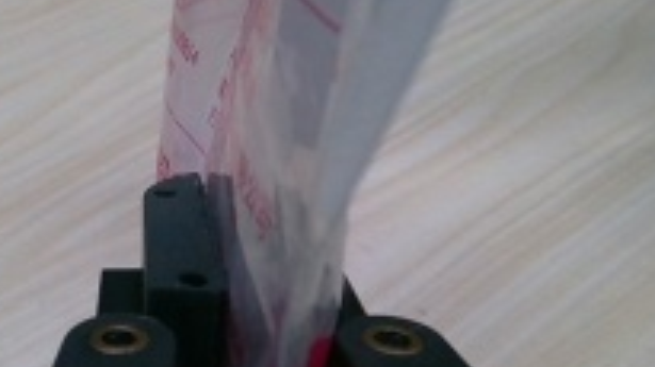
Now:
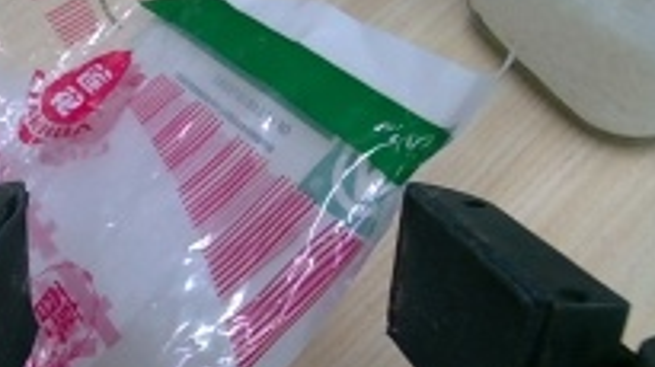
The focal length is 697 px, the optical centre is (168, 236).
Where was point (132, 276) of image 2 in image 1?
out of view
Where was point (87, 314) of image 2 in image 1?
out of view
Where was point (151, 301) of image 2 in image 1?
out of view
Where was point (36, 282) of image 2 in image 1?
out of view
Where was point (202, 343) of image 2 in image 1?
out of view
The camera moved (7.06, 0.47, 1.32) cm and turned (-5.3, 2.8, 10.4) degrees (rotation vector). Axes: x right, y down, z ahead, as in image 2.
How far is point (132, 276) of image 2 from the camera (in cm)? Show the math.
Match in image 1: out of view, so can't triangulate
Depth by eye ≈ 12.5 cm
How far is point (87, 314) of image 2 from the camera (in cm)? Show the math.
Match in image 1: out of view, so can't triangulate
Depth by eye ≈ 12.5 cm
